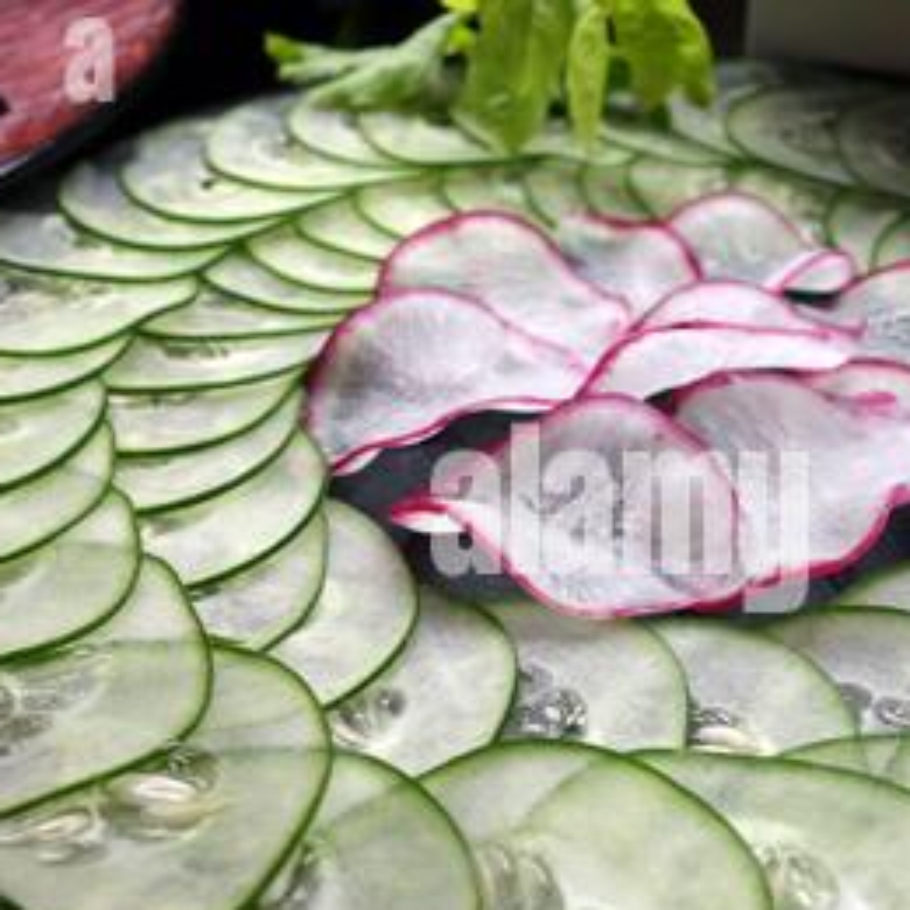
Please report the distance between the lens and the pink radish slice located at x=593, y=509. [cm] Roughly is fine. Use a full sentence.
From the viewpoint of this photo, the pink radish slice located at x=593, y=509 is 33 cm away.
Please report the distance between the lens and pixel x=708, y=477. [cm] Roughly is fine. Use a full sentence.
From the viewpoint of this photo, pixel x=708, y=477 is 33 cm away.
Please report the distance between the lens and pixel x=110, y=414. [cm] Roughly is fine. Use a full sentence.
From the viewpoint of this photo, pixel x=110, y=414 is 35 cm away.
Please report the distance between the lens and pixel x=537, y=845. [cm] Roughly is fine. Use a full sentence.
From the viewpoint of this photo, pixel x=537, y=845 is 28 cm away.
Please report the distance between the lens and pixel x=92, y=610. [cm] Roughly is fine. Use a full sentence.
From the viewpoint of this photo, pixel x=92, y=610 is 30 cm away.
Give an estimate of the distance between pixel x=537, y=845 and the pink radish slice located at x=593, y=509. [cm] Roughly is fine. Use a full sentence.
From pixel x=537, y=845 to the pink radish slice located at x=593, y=509 it is 6 cm.
